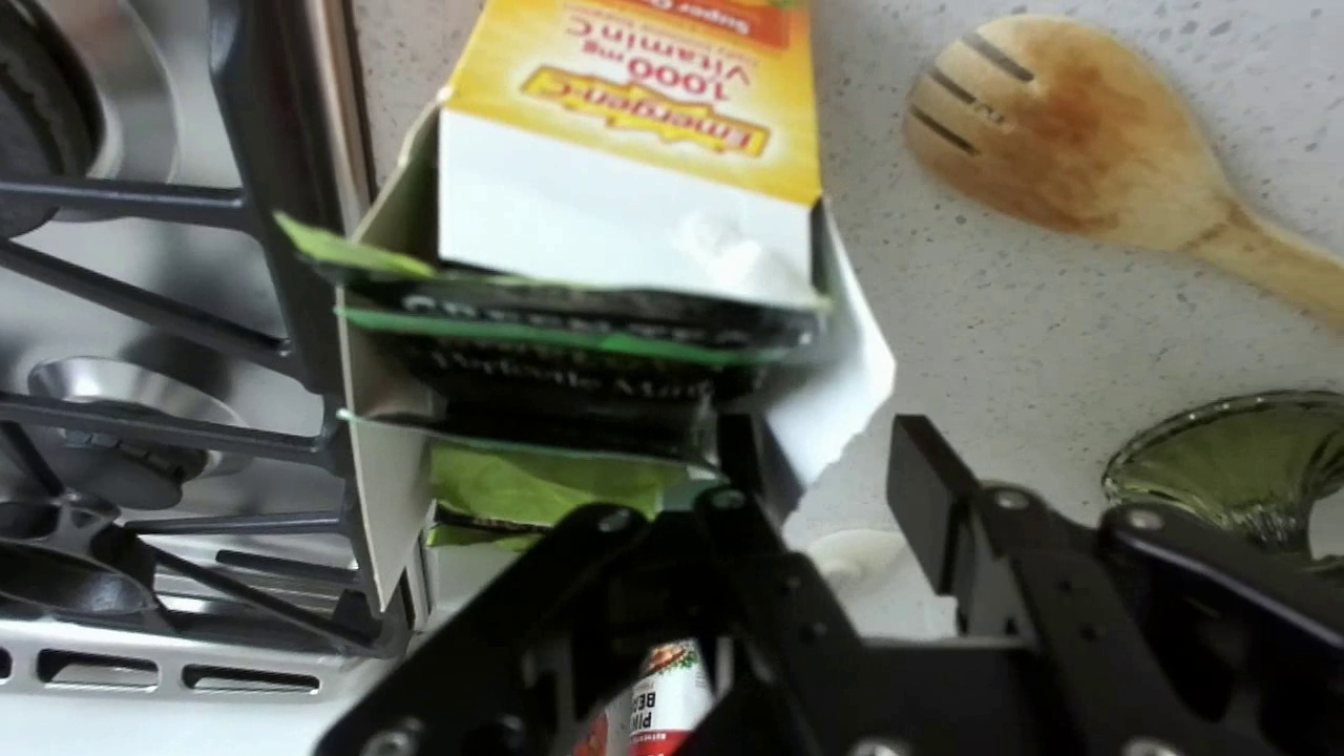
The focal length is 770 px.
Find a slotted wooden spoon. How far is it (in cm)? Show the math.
Position in the image: (1052, 127)
Edge pixels: (1116, 243), (1170, 88)
Apparent span = √((1170 - 1116)² + (243 - 88)²) = 164 px
True span ≈ 5.0 cm
Depth = focal length · true span / apparent span = 770 · 5.0 / 164 = 23.5 cm
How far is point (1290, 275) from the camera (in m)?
0.259
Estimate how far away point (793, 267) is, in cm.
12.3
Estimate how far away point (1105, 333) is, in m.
0.303
